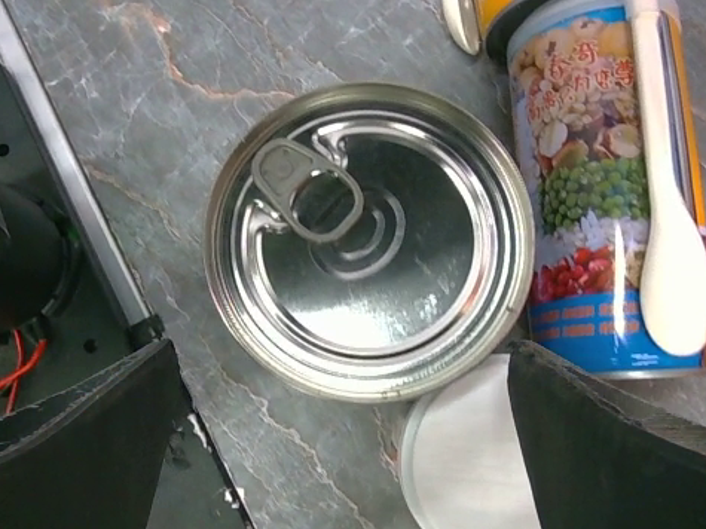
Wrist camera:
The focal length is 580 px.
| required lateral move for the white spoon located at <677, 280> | right |
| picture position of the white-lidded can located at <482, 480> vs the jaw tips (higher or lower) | lower |
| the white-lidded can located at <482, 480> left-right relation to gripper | right |
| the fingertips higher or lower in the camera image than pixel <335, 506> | higher |
